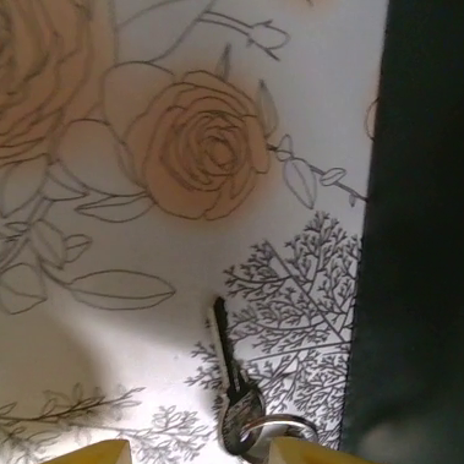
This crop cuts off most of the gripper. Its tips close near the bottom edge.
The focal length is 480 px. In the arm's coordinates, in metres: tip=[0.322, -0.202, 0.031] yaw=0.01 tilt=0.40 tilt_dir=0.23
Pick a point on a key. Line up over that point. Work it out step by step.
Key: at (222, 345)
Going straight down, the gripper lands at: (173, 413)
Gap right in the image ≈ 0.012 m
Gap up in the image ≈ 0.015 m
Image right, in the arm's axes = (cos(yaw), sin(yaw)) = (cos(0.01), sin(0.01)) = (1.000, 0.010)
Image up, in the arm's axes = (-sin(yaw), cos(yaw)) = (-0.010, 1.000)
Move = gap right × image right + gap up × image up = 0.012 × (1.000, 0.010) + 0.015 × (-0.010, 1.000) = (0.012, 0.015) m
New position = tip + move = (0.322, -0.202) + (0.012, 0.015) = (0.334, -0.187) m
Length of the move = √(0.012² + 0.015²) = 0.019 m
Lined up before the move (within 0.02 m)? 0.019 < 0.02, so yes
